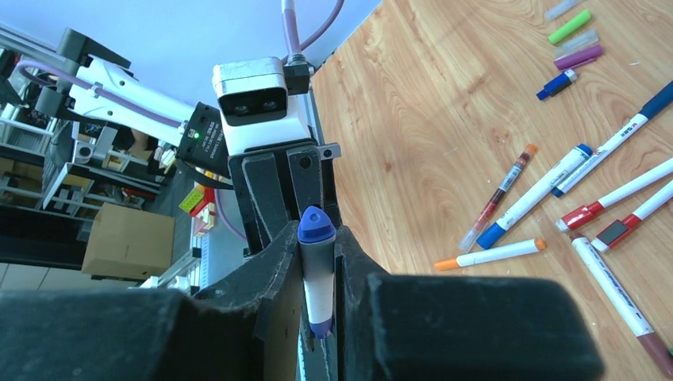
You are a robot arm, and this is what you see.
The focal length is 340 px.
closer: the small blue pen cap seen at x=316, y=226 or the purple cap seen at x=585, y=55: The small blue pen cap
the small blue pen cap seen at x=316, y=226 est. width: 0.013 m
